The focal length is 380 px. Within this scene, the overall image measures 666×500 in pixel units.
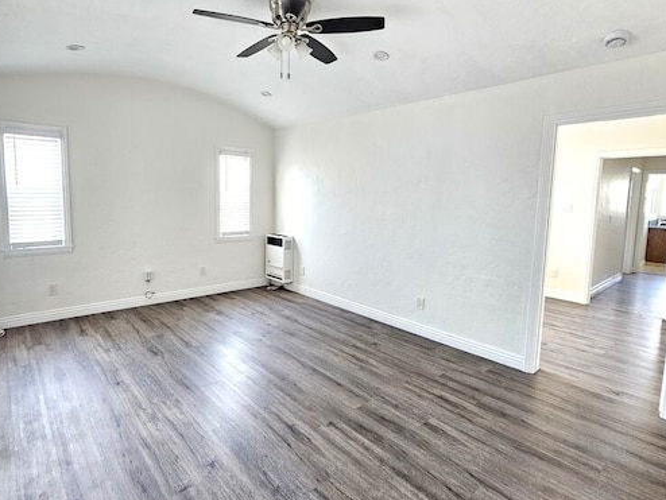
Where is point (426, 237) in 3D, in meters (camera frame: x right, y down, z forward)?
(1.00, -0.14, 4.21)

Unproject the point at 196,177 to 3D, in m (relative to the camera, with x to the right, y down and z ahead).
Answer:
(-1.98, -1.05, 5.24)

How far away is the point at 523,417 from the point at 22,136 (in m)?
5.49

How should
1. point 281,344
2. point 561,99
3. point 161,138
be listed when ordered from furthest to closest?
point 161,138 → point 281,344 → point 561,99

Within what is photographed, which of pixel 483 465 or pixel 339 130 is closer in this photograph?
pixel 483 465

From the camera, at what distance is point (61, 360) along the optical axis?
3.34 m

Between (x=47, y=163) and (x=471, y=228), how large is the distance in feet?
15.5

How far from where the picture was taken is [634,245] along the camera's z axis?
8004mm

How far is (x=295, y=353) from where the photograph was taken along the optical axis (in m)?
3.73

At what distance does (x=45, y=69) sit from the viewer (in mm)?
3775

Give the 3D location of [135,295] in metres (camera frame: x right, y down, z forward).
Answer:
(-2.67, 0.61, 4.91)

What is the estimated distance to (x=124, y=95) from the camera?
14.7ft

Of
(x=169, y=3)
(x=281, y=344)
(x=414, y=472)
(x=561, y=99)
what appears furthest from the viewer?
(x=281, y=344)

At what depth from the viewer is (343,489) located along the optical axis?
81.3 inches

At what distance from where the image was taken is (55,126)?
13.3 ft

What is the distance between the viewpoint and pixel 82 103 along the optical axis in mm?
4203

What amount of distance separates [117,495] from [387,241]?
3.49 meters

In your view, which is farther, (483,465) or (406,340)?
(406,340)

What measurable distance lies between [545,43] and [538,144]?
0.81 metres

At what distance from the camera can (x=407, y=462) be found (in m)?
2.30

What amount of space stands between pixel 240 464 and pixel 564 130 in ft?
19.6

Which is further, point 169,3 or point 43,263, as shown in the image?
point 43,263

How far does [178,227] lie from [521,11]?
177 inches
